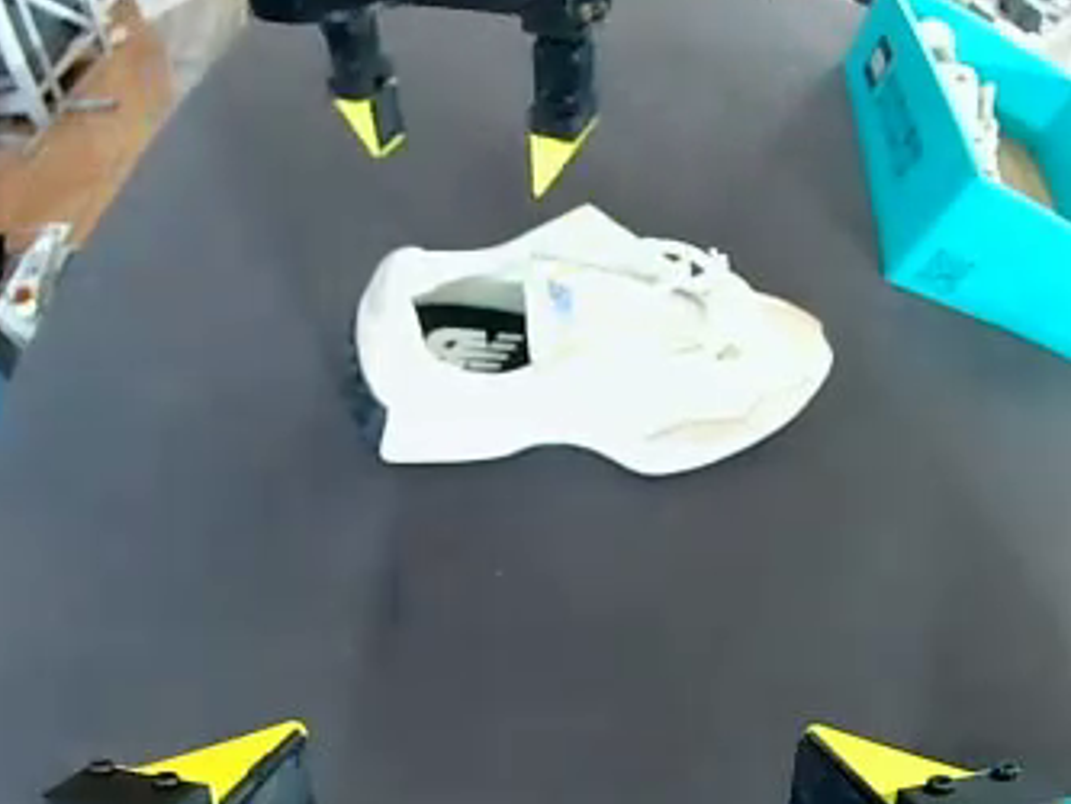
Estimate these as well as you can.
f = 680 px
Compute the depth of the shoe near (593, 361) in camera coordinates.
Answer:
0.317 metres
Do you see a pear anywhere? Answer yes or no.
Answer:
No
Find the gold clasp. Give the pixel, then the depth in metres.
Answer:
I don't see the gold clasp anywhere in the frame.
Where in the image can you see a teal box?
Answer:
(1011, 152)
